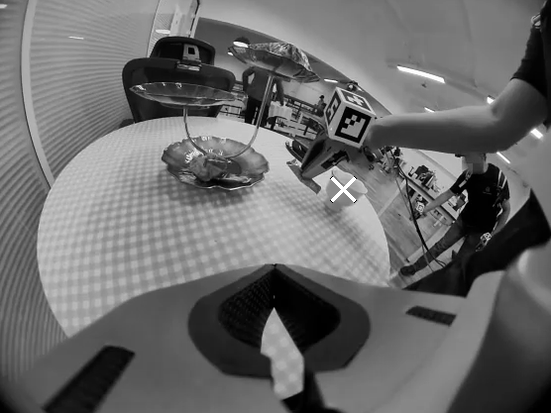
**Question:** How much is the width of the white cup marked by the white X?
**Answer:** 0.086m.

